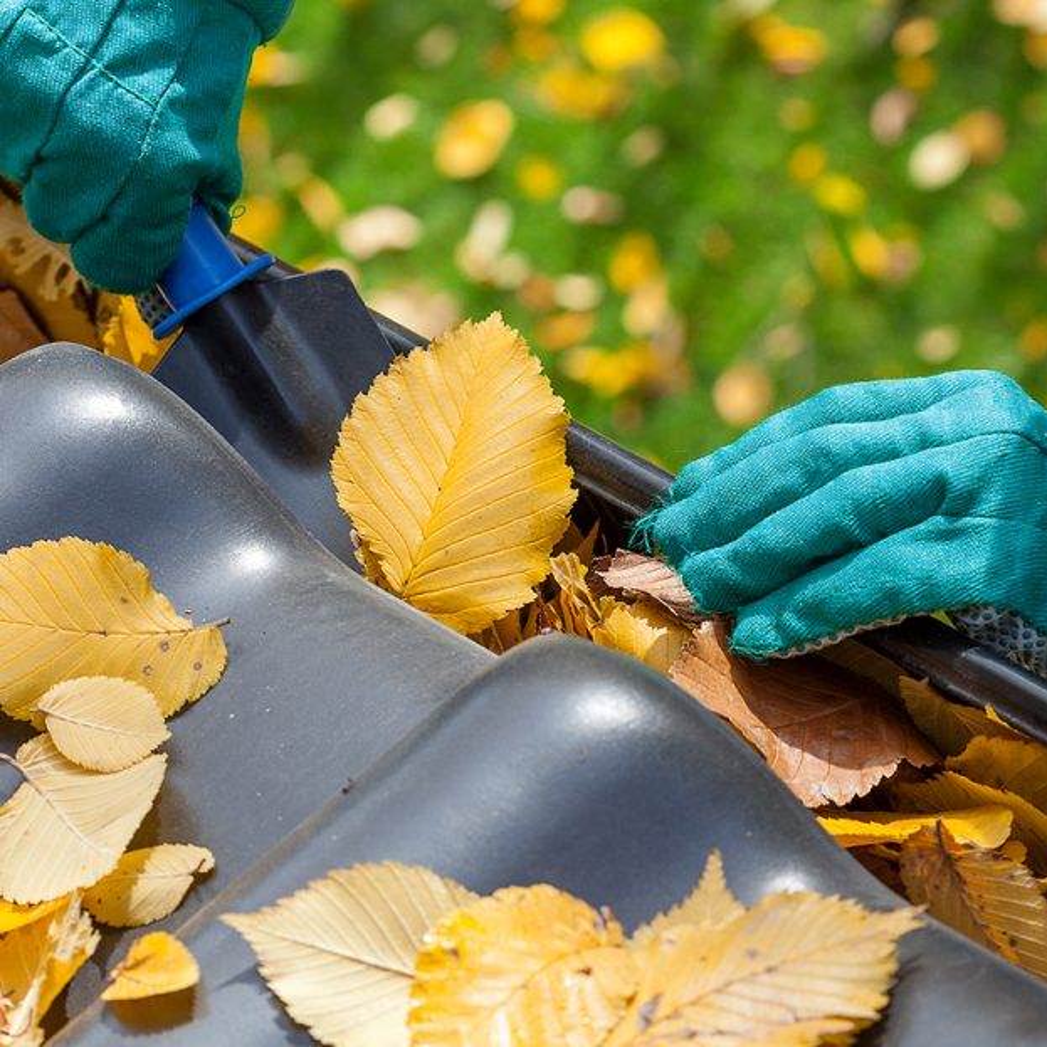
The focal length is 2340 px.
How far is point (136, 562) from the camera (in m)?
0.711
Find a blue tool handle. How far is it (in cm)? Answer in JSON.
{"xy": [202, 269], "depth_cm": 85.0}
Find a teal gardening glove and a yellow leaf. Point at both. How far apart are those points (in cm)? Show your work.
Teal gardening glove: pixel (990, 543), depth: about 72.6 cm
Yellow leaf: pixel (459, 476), depth: about 77.9 cm
Difference across the image: about 17.2 cm
Depth difference = 77.9 - 72.6 = 5.3 cm
Total distance = sqrt(difference across the image^2 + depth difference^2) = sqrt(17.2^2 + 5.3^2) = 18.0 cm
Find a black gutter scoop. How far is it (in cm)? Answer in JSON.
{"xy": [269, 365], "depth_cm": 84.4}
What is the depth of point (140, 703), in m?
0.687
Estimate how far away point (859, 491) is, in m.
0.734
